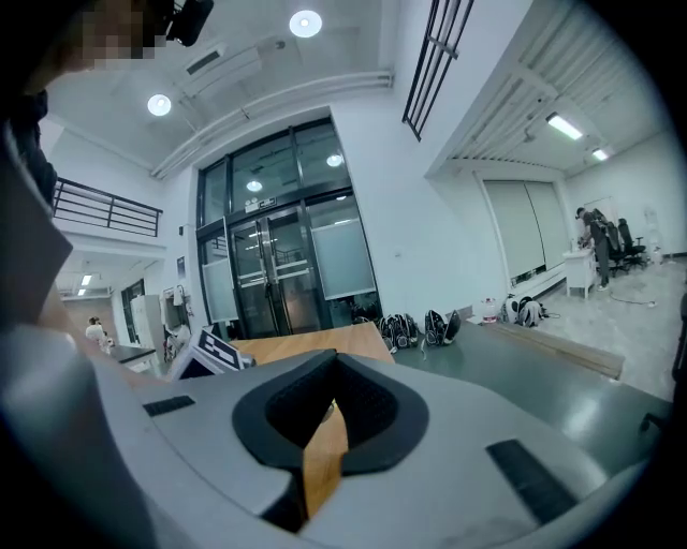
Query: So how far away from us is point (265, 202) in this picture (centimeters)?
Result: roughly 253.2 cm
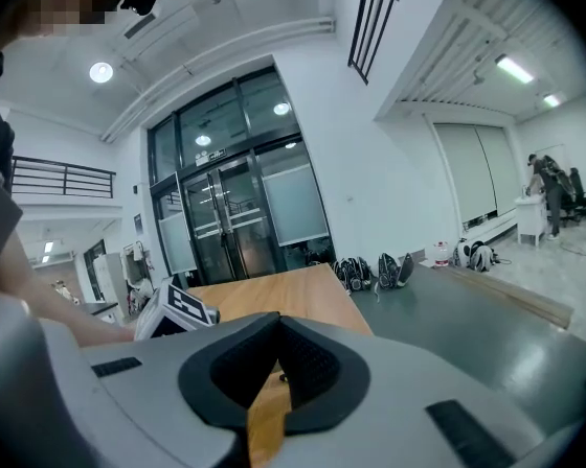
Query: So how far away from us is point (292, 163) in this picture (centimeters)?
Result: roughly 242.6 cm
